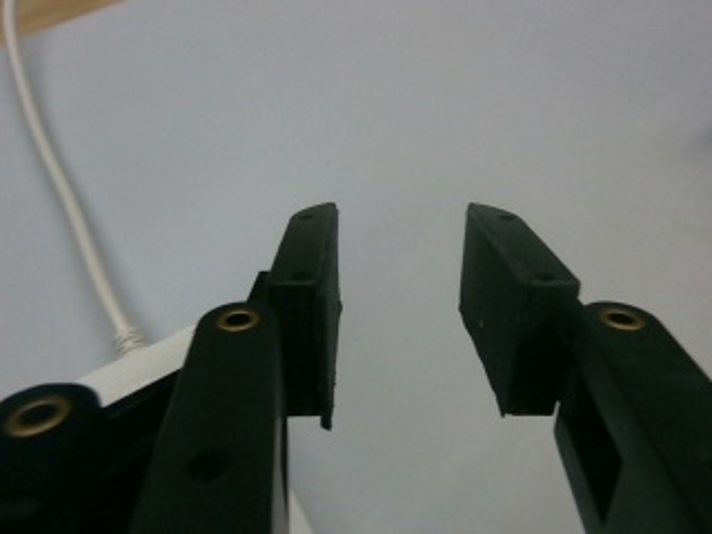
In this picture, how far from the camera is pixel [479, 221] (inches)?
4.0in
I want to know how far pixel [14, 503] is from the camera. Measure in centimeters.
5.1cm
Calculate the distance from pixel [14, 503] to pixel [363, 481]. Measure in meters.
0.179m
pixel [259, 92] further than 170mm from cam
yes
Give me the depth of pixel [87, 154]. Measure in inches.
11.6in
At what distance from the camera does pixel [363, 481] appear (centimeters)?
21.1cm
